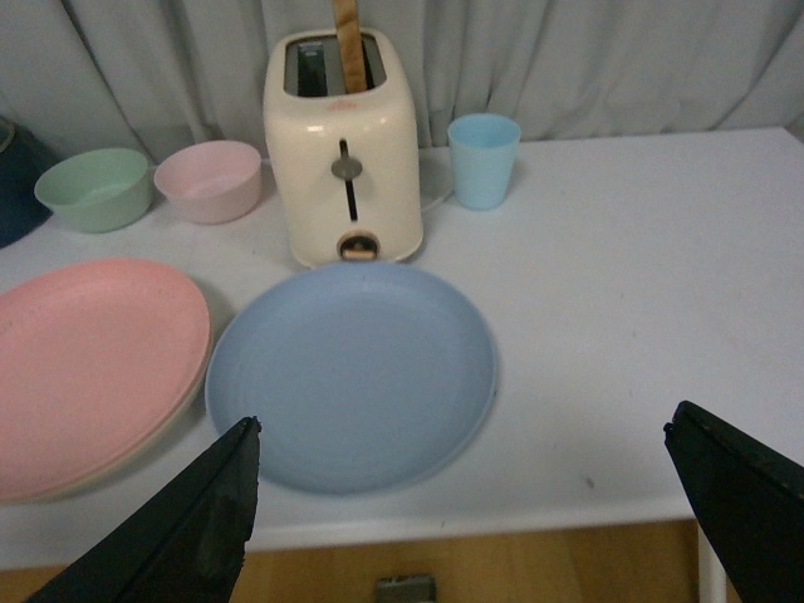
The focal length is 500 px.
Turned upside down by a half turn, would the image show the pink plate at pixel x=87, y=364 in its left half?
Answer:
no
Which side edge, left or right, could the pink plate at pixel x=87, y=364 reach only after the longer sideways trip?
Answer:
right
